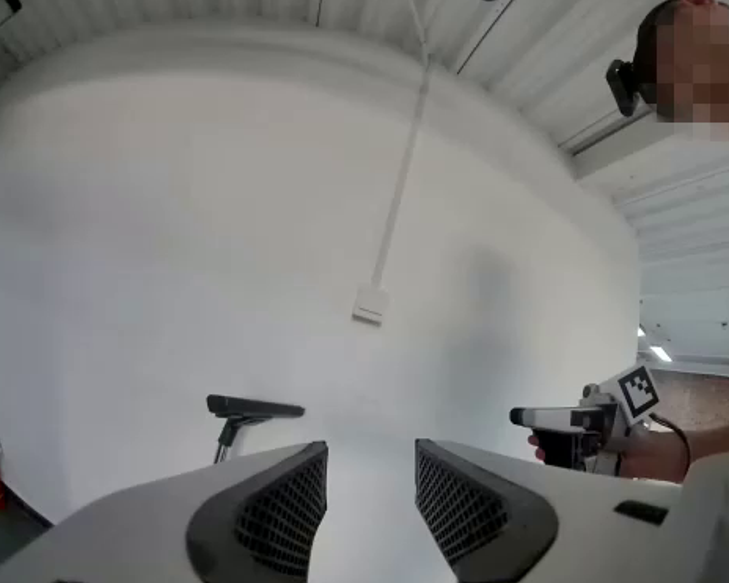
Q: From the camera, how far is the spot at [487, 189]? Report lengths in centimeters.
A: 86.3 cm
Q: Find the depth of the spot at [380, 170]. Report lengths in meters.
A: 0.766 m
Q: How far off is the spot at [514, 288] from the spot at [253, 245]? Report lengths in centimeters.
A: 90.2 cm
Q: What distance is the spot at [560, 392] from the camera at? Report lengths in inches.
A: 31.7 in
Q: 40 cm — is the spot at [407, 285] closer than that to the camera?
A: no
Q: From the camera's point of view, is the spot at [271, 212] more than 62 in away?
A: no
